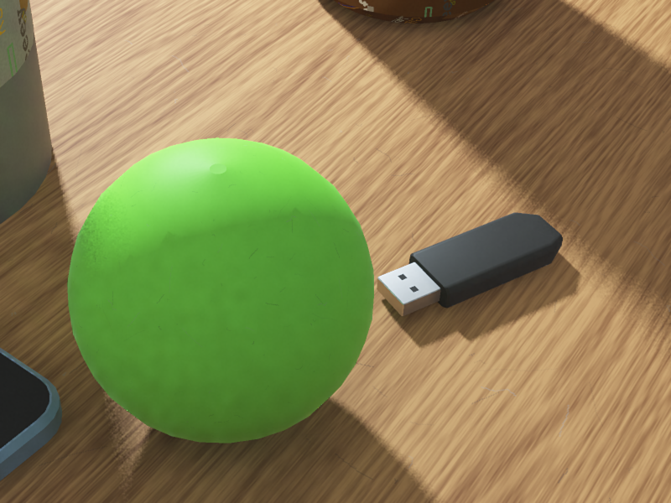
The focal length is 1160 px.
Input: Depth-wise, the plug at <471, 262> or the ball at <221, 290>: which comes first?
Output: The ball, it seems.
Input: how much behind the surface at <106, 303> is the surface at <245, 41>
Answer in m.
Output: 0.168 m farther.
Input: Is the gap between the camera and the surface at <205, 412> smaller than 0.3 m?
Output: Yes
